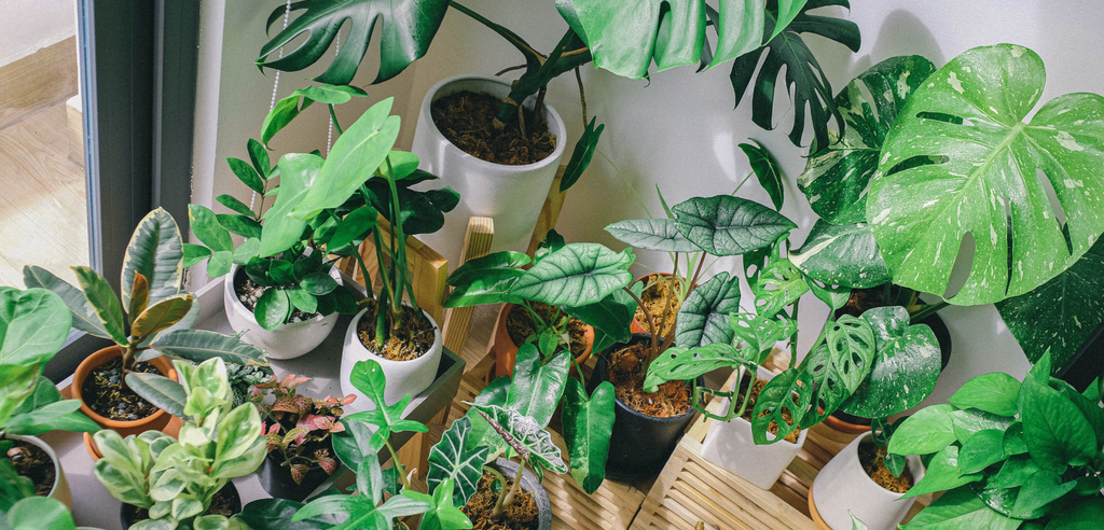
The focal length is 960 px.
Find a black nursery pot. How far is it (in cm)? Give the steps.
Pixel: (638, 430)
Edges: (618, 343), (649, 476)
Size in the image = sqrt((649 - 618)**2 + (476 - 343)**2) = 137 px
Real size ~ 17.5 cm
Distance from the camera = focal length * real size / size in the image = 960 * 17.5 / 137 = 122.6 cm
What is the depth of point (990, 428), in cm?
92.1
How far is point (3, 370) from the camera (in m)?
0.722
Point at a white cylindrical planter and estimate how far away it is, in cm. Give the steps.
Pixel: (486, 177)
Edges: (455, 78), (508, 250)
Size in the image = sqrt((508 - 455)**2 + (250 - 78)**2) = 180 px
Real size ~ 21.2 cm
Distance from the camera = focal length * real size / size in the image = 960 * 21.2 / 180 = 113.1 cm
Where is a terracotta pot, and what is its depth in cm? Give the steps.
Pixel: (511, 349)
Edges: (492, 346), (593, 347)
Size in the image = sqrt((593 - 492)**2 + (347 - 346)**2) = 101 px
Real size ~ 13.3 cm
Distance from the camera = focal length * real size / size in the image = 960 * 13.3 / 101 = 126.4 cm
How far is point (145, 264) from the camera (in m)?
0.936
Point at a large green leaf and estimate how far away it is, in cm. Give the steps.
Pixel: (859, 139)
Edges: (817, 223), (901, 57)
Size in the image = sqrt((901 - 817)**2 + (223 - 57)**2) = 186 px
Real size ~ 20.5 cm
Distance from the camera = focal length * real size / size in the image = 960 * 20.5 / 186 = 105.8 cm
